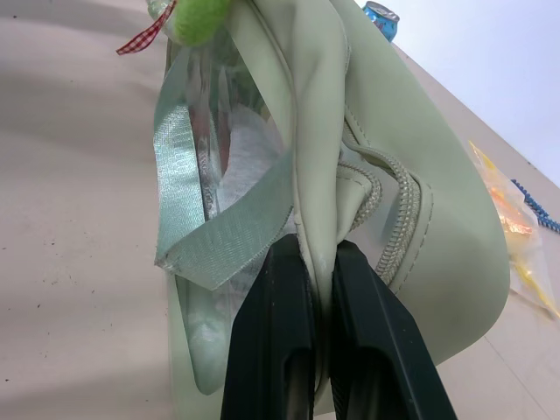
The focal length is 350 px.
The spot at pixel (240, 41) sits 5.4 in from the camera.
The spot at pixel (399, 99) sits 4.6 in from the camera.
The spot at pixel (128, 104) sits 12.1 in from the camera.
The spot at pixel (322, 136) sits 3.5 in from the camera.
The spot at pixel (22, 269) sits 7.3 in from the camera.
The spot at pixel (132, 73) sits 13.3 in from the camera.
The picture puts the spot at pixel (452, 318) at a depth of 4.1 in.
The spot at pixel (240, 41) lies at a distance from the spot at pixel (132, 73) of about 9.7 in.
